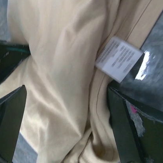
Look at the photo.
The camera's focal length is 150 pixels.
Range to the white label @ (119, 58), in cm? I'd estimate 13.1 cm.
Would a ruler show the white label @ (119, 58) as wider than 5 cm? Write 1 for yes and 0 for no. 0
